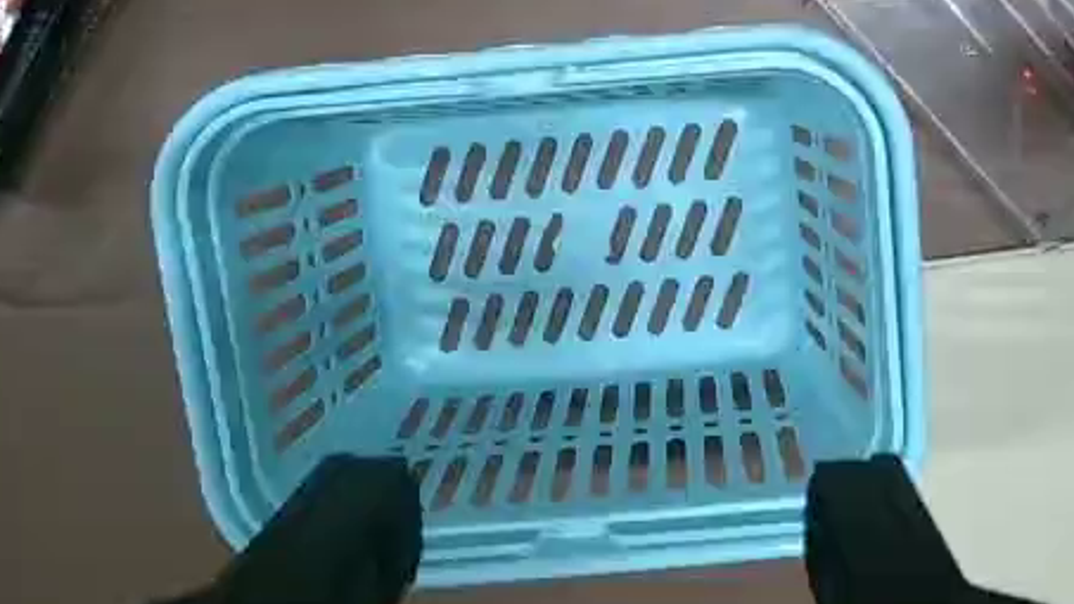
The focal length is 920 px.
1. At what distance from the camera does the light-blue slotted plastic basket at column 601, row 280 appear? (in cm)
56.9 cm
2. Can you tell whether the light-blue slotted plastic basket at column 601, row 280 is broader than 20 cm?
yes
